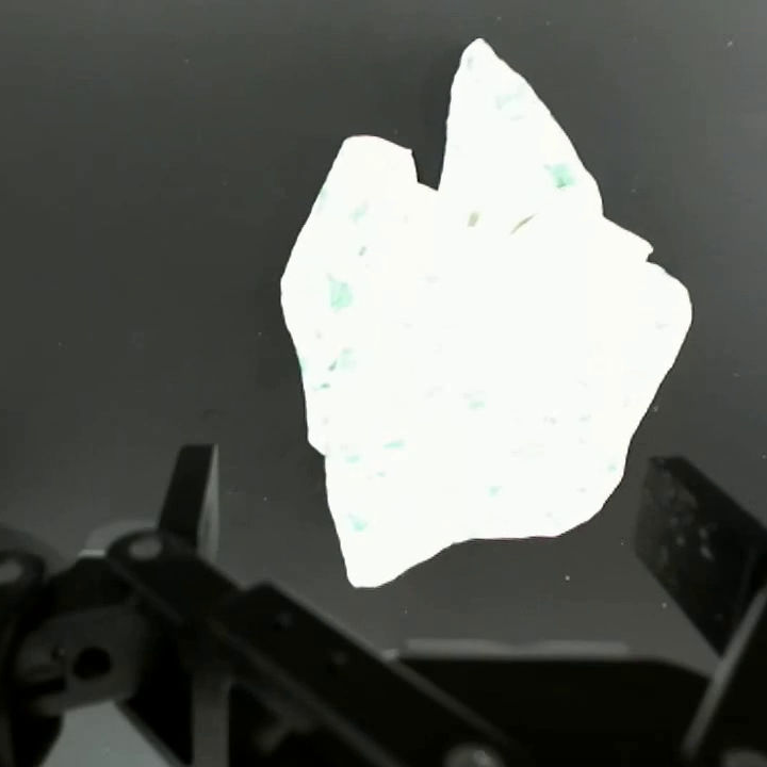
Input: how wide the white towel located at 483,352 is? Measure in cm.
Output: roughly 15.9cm
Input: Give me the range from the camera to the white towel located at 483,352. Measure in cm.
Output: Approximately 32.0cm.
